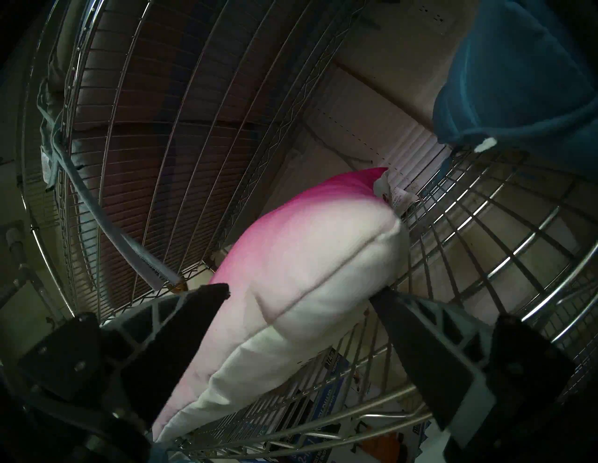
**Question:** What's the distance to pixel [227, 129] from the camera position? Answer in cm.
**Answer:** 42.8

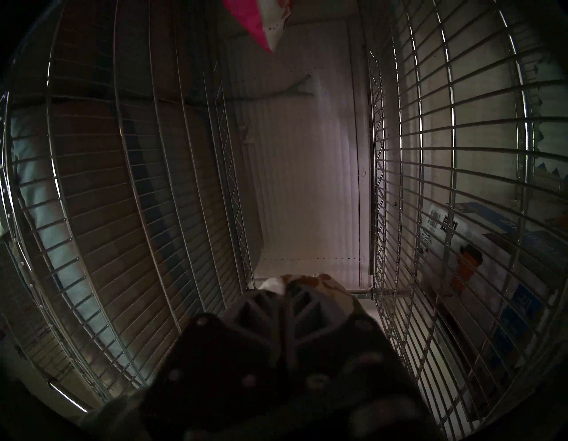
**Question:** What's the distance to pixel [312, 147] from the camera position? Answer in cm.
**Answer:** 63.3

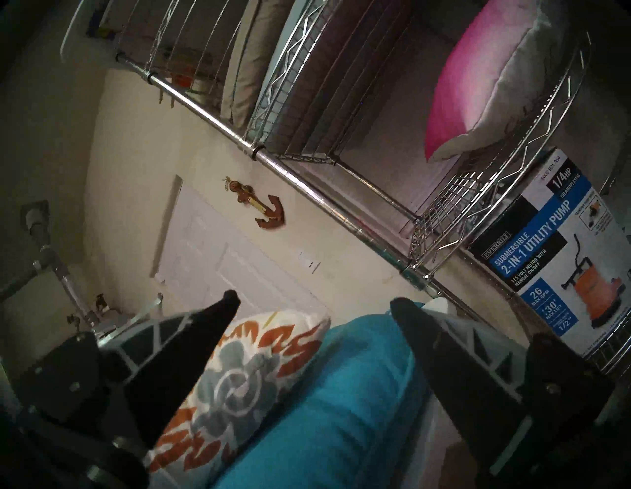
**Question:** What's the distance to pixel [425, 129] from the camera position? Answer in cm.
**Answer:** 82.0

